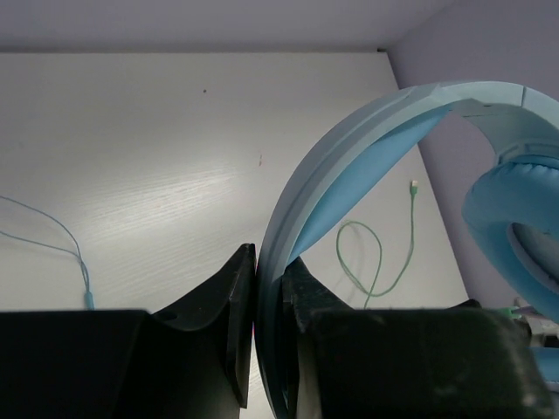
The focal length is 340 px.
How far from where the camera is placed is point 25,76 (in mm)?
394

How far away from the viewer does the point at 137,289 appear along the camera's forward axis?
0.422m

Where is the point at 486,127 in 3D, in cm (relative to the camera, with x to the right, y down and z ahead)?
(8.8, -3.7, 14.5)

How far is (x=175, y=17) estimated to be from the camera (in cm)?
44.4

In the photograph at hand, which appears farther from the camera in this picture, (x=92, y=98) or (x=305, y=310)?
(x=92, y=98)

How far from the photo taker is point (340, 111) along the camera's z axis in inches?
27.14

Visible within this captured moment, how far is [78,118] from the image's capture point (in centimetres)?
41.7

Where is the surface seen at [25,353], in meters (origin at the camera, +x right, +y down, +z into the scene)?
(-0.024, 0.013, 0.031)

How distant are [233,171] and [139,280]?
209 millimetres

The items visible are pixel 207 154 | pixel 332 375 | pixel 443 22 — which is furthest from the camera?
pixel 443 22

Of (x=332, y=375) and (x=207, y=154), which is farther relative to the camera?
(x=207, y=154)

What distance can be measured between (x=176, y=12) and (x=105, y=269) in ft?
1.101

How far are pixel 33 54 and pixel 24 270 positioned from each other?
0.255m

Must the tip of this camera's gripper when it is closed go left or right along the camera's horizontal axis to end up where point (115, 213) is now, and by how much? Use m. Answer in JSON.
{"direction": "left", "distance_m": 0.201}

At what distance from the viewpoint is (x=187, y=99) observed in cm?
50.5

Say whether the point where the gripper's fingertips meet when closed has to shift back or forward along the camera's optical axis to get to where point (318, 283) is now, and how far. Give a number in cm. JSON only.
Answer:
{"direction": "back", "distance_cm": 5.1}

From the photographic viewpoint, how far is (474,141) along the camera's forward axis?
29.09 inches

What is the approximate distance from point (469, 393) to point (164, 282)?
451 millimetres

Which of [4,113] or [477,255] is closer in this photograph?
[4,113]

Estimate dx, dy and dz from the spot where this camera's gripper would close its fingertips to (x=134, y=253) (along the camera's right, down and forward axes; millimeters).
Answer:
(-179, 33, 278)

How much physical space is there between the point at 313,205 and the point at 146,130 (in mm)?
417

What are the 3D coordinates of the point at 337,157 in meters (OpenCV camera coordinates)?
(0.018, -0.018, 0.111)

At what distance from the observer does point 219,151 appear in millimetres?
520

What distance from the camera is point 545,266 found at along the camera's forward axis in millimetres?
158

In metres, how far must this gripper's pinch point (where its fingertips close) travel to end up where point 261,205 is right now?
0.398

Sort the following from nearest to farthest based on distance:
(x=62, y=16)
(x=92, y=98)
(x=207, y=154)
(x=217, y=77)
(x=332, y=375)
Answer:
(x=332, y=375) < (x=62, y=16) < (x=92, y=98) < (x=207, y=154) < (x=217, y=77)

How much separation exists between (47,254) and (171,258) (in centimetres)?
13.8
